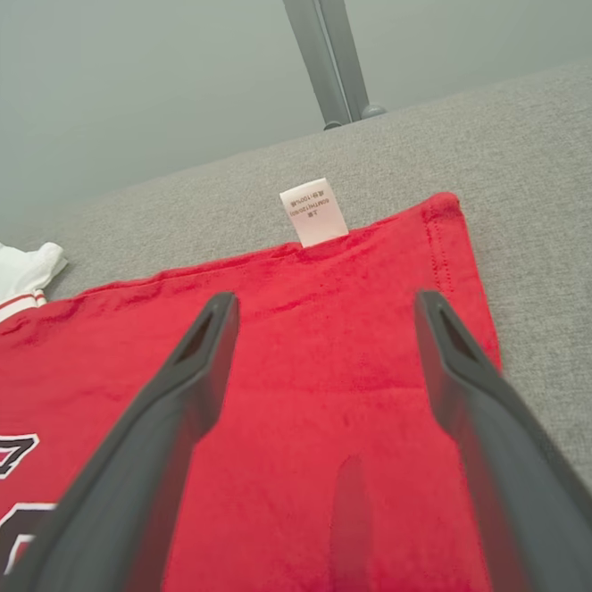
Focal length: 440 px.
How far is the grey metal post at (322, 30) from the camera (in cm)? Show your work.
True size: about 6.8 cm
Edges: (296, 40), (348, 22)
Size in pixels = sqrt((348 - 296)^2 + (40 - 22)^2) = 55 px
Distance = focal length * true size / size in pixels = 440 * 6.8 / 55 = 54.4 cm
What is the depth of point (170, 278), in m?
0.27
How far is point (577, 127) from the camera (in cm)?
25.4
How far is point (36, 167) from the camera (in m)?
0.73
